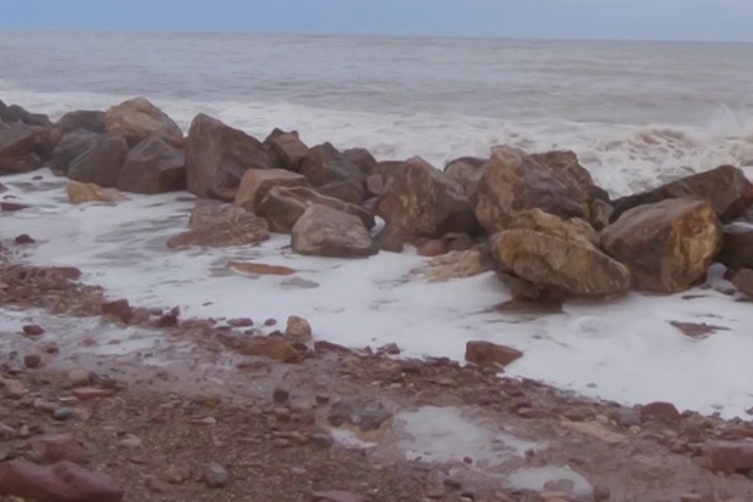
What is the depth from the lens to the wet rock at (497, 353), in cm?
535.5
